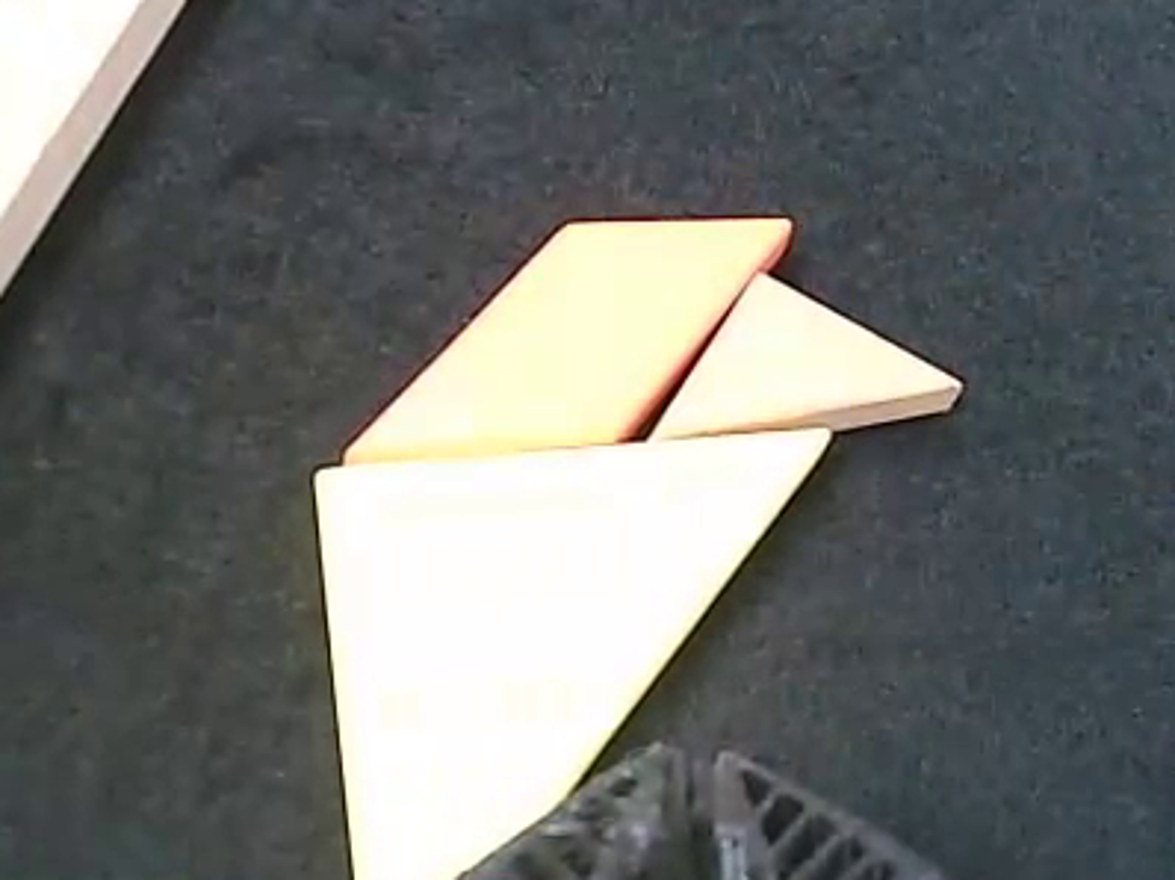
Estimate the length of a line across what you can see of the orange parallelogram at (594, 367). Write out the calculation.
Actual span ≈ 2.8 cm
Opposite edges: (508, 284), (650, 421)
Span in the image = √((650 - 508)² + (421 - 284)²) = 197 px
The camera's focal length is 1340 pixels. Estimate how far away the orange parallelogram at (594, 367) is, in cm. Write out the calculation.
Depth = focal length × actual span / span in the image = 1340 × 2.8 / 197 = 19.0 cm
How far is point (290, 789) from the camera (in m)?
0.159
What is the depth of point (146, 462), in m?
0.166
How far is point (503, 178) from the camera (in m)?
0.194
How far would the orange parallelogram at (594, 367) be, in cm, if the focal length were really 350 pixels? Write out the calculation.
Depth = focal length × actual span / span in the image = 350 × 2.8 / 197 = 5.0 cm
